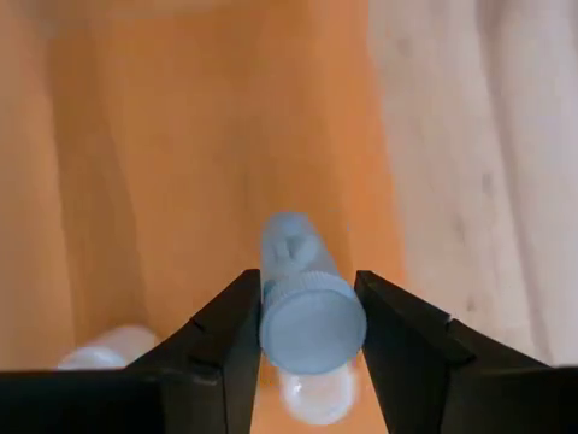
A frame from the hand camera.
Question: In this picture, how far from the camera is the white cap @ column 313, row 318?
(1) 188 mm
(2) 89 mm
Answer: (2) 89 mm

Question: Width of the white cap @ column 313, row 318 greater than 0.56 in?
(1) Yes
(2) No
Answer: (1) Yes

